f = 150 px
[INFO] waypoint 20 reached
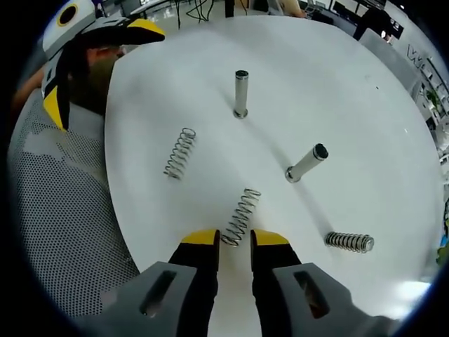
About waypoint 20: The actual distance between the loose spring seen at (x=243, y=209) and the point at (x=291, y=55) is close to 298 mm.
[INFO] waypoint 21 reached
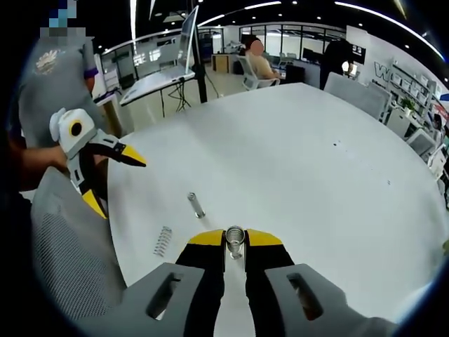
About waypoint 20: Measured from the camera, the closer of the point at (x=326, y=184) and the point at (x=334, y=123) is the point at (x=326, y=184).
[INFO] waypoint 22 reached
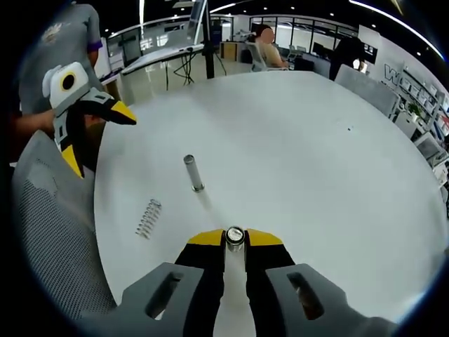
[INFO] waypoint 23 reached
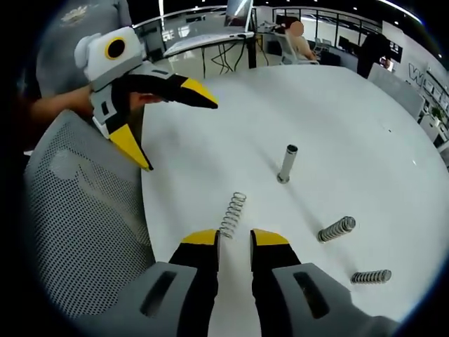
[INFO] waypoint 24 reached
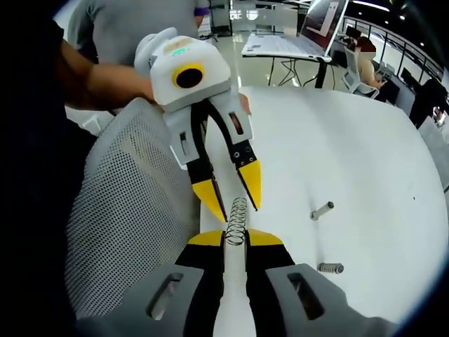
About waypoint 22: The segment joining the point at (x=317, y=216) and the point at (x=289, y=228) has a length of 45 mm.
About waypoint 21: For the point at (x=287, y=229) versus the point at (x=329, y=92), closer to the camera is the point at (x=287, y=229).
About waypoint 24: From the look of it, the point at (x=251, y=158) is 145 mm from the camera.
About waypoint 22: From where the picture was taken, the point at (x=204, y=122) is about 308 mm away.
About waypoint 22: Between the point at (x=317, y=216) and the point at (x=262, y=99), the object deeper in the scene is the point at (x=262, y=99).
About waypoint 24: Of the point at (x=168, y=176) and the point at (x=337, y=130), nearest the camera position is the point at (x=168, y=176).
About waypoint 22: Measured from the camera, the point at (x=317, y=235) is 149 mm away.
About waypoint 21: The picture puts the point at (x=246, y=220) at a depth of 229 mm.
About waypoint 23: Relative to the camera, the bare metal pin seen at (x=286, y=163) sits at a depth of 156 mm.
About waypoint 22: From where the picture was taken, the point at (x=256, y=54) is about 1518 mm away.
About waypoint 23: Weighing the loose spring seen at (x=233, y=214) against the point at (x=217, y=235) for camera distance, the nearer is the point at (x=217, y=235).
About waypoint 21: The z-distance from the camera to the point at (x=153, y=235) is 209 mm.
